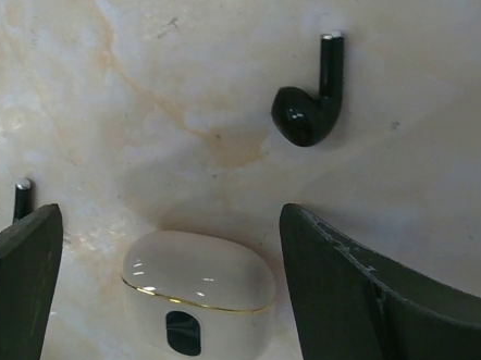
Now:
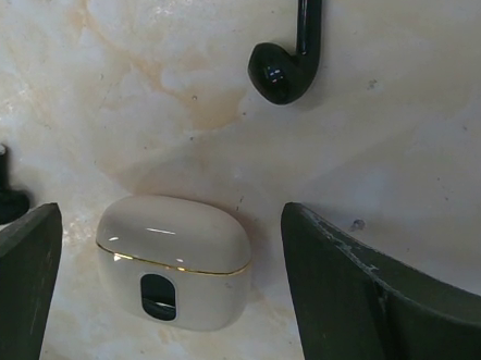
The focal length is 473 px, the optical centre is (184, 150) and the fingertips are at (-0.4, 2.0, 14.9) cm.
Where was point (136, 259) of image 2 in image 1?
[161, 296]
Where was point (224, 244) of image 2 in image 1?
[249, 282]
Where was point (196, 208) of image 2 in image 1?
[220, 244]
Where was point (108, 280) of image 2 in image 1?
[132, 313]
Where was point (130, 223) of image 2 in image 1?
[154, 258]
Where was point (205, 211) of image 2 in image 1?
[228, 248]
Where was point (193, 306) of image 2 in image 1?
[218, 342]
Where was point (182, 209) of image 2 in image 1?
[206, 245]
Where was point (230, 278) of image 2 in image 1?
[255, 316]
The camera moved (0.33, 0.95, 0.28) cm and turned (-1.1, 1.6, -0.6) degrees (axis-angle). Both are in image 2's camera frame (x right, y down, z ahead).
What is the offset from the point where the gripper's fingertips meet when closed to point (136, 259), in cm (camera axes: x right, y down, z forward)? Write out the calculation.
Match in image 1: (161, 296)
Lens distortion: small
Corrected for the turn = (161, 296) rotated by (1.1, -1.6, 0.6) degrees = (146, 286)
Shift in y = 286 - 259 = 27 px
Pixels from centre = 286 - 150 = 136 px
Depth = (focal length * move down - pixels from centre * move ahead) / shift = (473 * 0.95 - 136 * 0.28) / 27 = (449.35 - 38.08) / 27 = 411.27 / 27 = 15.2 cm
Right of the camera = (x - centre x) * depth / focal length = (136 - 184) * 15.2 / 473 = -1.5 cm
Down from the camera = (y - centre y) * depth / focal length = (259 - 150) * 15.2 / 473 = 3.5 cm
Offset = (right, down, depth) - fingertips = (-1.5, 3.5, 15.2) - (-0.4, 2.0, 14.9) = (-1.1, 1.5, 0.3) cm
Is that point where the fingertips would close? maybe
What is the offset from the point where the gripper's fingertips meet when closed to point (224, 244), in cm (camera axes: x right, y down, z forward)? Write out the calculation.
Match in image 1: (249, 282)
Lens distortion: small
Corrected for the turn = (249, 282) rotated by (1.1, -1.6, 0.6) degrees = (234, 272)
Shift in y = 272 - 244 = 28 px
Pixels from centre = 272 - 150 = 122 px
Depth = (focal length * move down - pixels from centre * move ahead) / shift = (473 * 0.95 - 122 * 0.28) / 28 = (449.35 - 34.16) / 28 = 415.19 / 28 = 14.8 cm
Right of the camera = (x - centre x) * depth / focal length = (224 - 184) * 14.8 / 473 = 1.3 cm
Down from the camera = (y - centre y) * depth / focal length = (244 - 150) * 14.8 / 473 = 2.9 cm
Offset = (right, down, depth) - fingertips = (1.3, 2.9, 14.8) - (-0.4, 2.0, 14.9) = (1.7, 0.9, -0.1) cm
Is that point where the fingertips would close? yes
